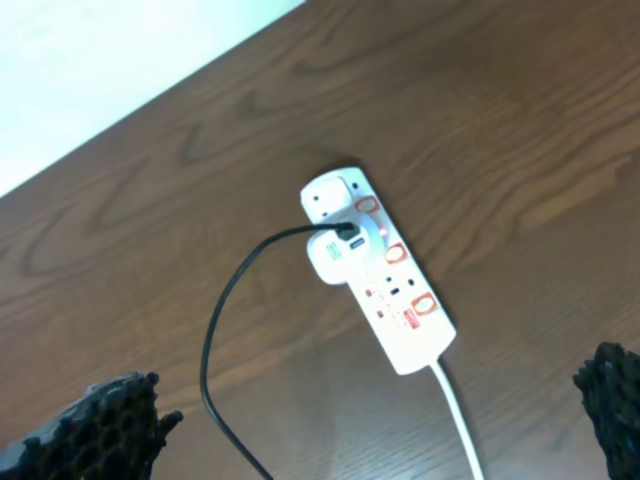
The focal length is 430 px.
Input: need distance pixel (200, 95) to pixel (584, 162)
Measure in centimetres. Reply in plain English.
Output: The distance is about 42.4 cm.
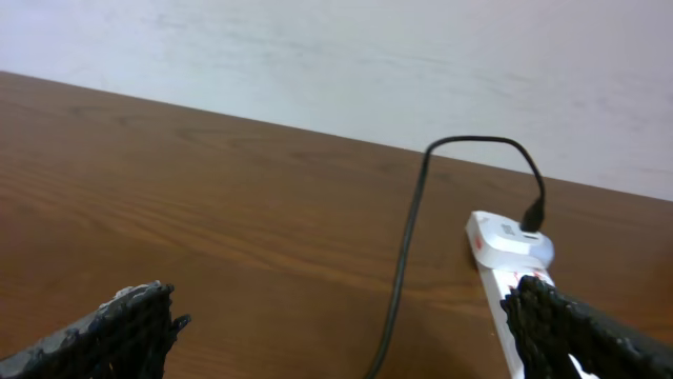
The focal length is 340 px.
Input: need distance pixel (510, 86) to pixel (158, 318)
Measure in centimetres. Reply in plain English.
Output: The distance is about 59.2 cm.
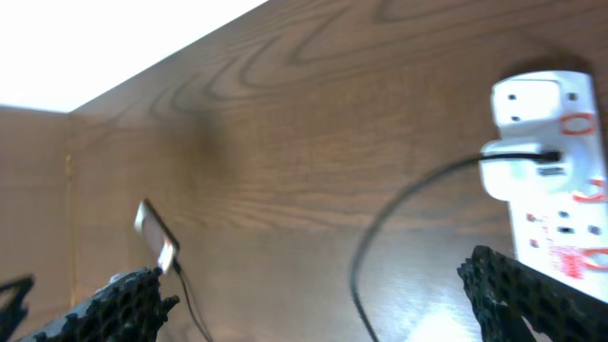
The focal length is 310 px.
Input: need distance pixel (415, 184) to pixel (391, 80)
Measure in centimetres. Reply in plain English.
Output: The distance is about 12.4 cm.
